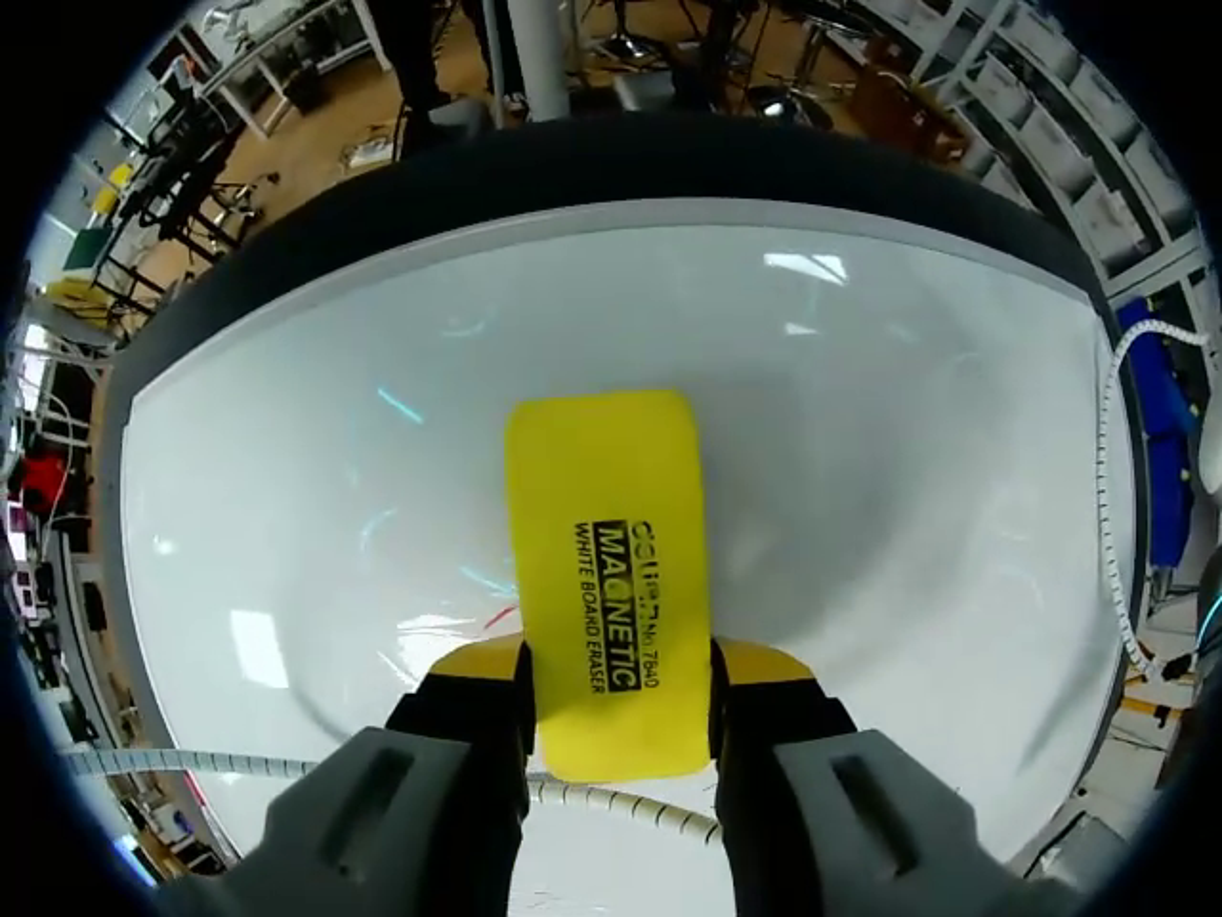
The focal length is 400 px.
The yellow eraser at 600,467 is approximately 4.6 centimetres in width.
